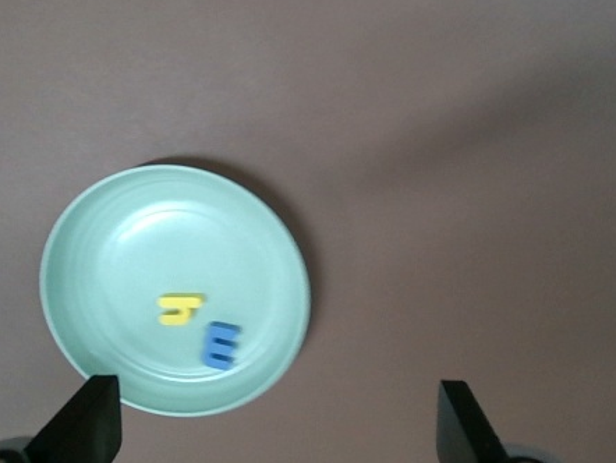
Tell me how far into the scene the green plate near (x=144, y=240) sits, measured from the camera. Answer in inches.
~16.3in.
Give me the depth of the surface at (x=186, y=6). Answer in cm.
~36.9cm.
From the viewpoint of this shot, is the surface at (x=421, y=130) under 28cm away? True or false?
False.
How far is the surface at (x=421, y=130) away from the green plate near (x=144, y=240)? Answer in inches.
~8.8in.
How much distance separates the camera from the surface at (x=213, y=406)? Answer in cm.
~43.2cm.
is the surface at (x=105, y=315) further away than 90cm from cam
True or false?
False.
